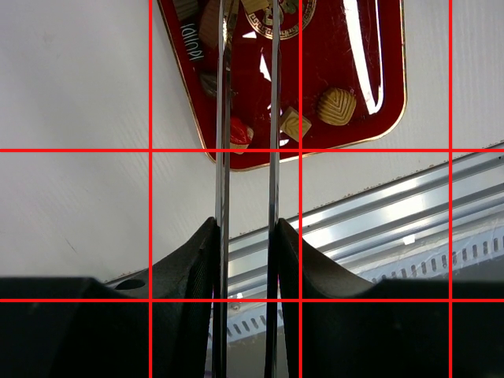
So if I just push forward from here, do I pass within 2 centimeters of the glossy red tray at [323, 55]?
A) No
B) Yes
A) No

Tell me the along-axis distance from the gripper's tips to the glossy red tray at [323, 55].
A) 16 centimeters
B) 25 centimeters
A) 16 centimeters

